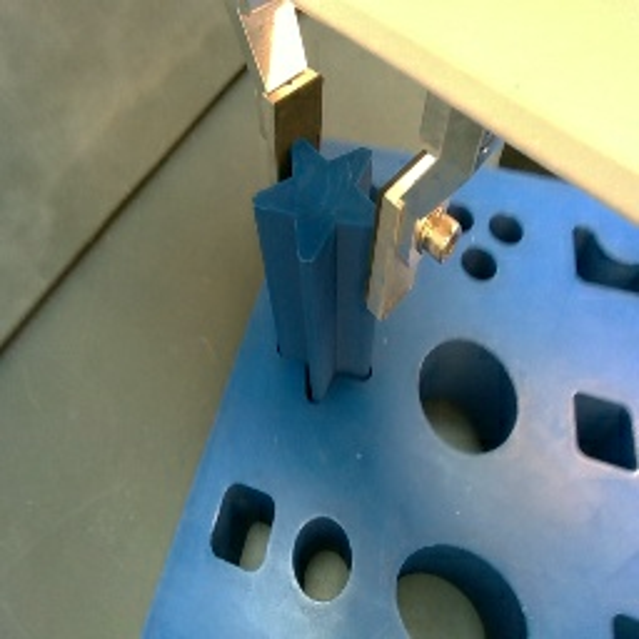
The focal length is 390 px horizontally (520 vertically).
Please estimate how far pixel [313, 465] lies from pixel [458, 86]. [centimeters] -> 12.7 cm.
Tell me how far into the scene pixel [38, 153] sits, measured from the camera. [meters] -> 0.278 m.
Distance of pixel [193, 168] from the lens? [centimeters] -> 33.4 cm.
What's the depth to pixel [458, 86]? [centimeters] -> 6.7 cm.
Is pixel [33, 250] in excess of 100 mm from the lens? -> Yes.
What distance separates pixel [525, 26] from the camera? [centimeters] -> 6.4 cm.
